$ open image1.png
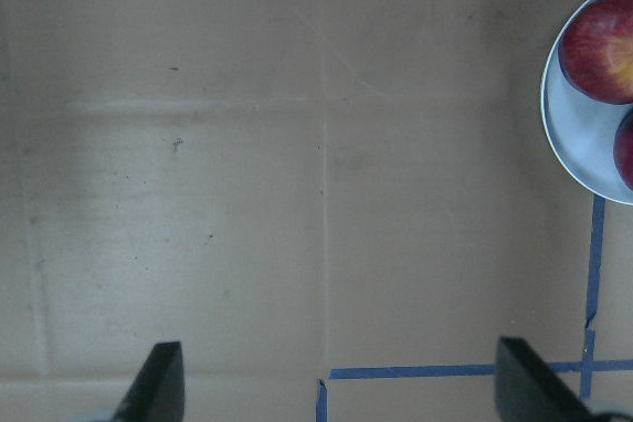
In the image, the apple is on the right.
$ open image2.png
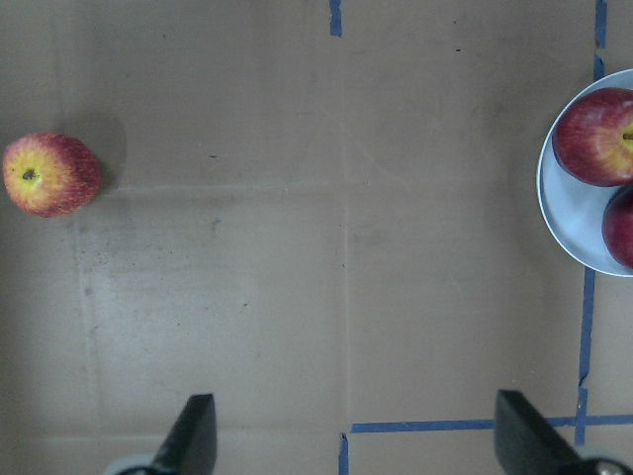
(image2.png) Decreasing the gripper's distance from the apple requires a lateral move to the left.
